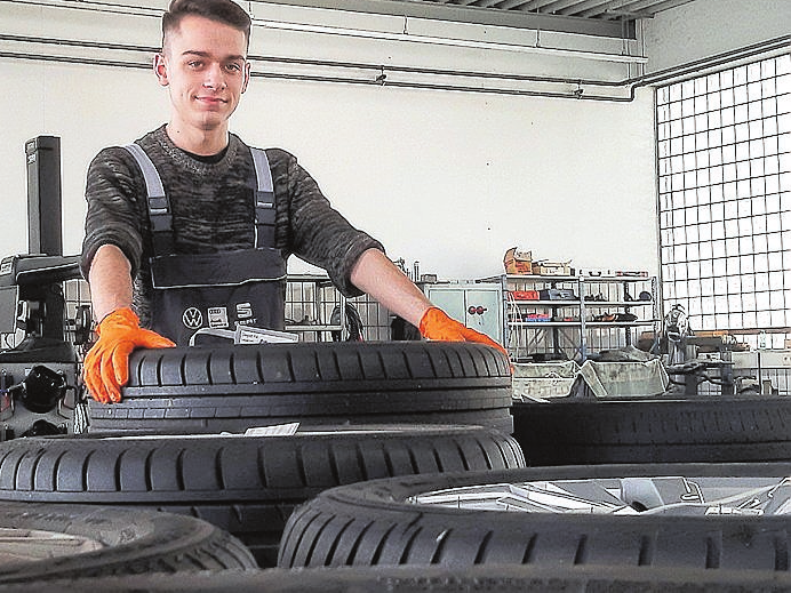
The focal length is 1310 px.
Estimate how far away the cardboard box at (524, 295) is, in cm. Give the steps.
Endpoints: (511, 295), (539, 294)
Actual size ≈ 21.2 cm
Size in pixels = sqrt((539 - 511)^2 + (295 - 294)^2) = 28 px
Depth = focal length * actual size / size in pixels = 1310 * 21.2 / 28 = 991.9 cm
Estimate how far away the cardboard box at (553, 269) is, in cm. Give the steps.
Endpoints: (532, 267), (575, 268)
Actual size ≈ 33.1 cm
Size in pixels = sqrt((575 - 532)^2 + (268 - 267)^2) = 43 px
Depth = focal length * actual size / size in pixels = 1310 * 33.1 / 43 = 1008.4 cm
